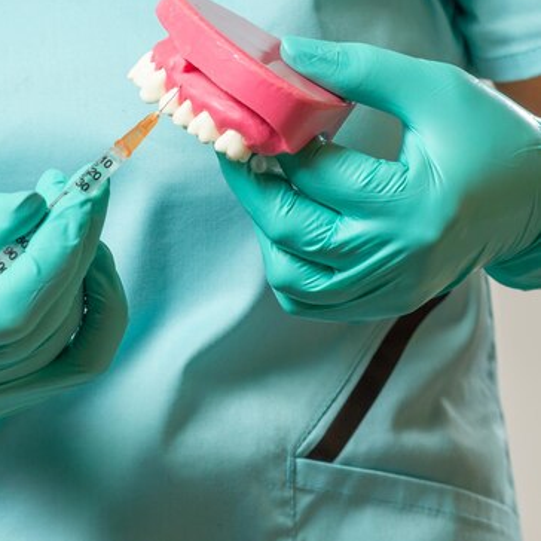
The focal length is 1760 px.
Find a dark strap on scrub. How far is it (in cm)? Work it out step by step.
Location: (370, 382)
Edges: (318, 459), (443, 295)
Size in pixels = √((443 - 318)² + (459 - 295)²) = 206 px
Physical size ≈ 9.6 cm
Distance from the camera = focal length × physical size / size in pixels = 1760 × 9.6 / 206 = 82.0 cm
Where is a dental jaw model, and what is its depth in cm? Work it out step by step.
Location: (232, 82)
Edges: (161, 40), (330, 135)
Size in pixels = √((330 - 161)² + (135 - 40)²) = 194 px
Physical size ≈ 7.4 cm
Distance from the camera = focal length × physical size / size in pixels = 1760 × 7.4 / 194 = 67.1 cm
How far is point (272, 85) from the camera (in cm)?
65.0
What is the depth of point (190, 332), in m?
0.78
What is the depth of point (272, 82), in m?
0.65
